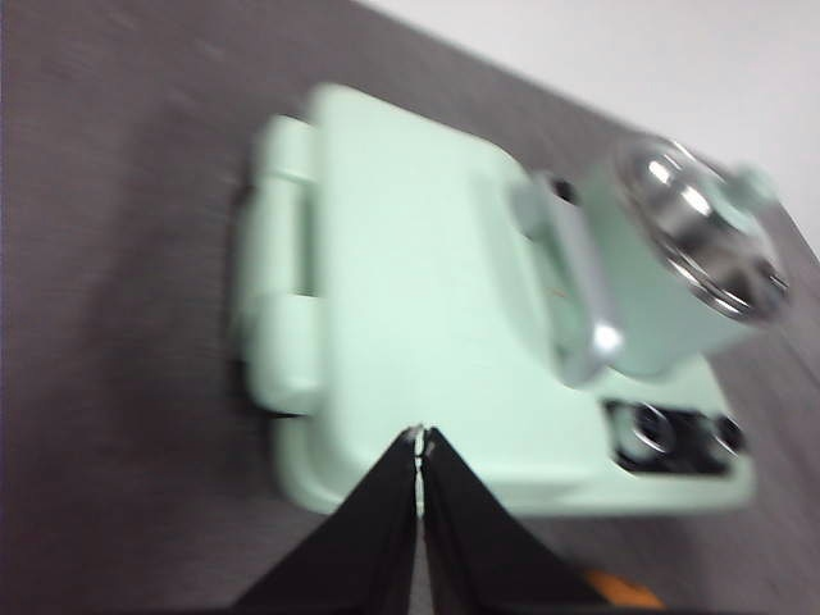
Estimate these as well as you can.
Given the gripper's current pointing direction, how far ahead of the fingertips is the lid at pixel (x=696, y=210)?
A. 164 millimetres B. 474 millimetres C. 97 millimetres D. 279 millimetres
D.
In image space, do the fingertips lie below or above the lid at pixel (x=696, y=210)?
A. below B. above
A.
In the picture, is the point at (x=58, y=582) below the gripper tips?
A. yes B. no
A.
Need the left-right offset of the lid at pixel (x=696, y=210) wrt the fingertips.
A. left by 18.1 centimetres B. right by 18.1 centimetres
B.
